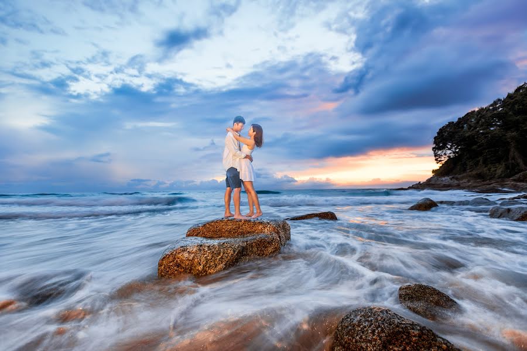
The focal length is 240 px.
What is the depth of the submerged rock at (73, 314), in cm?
248.6
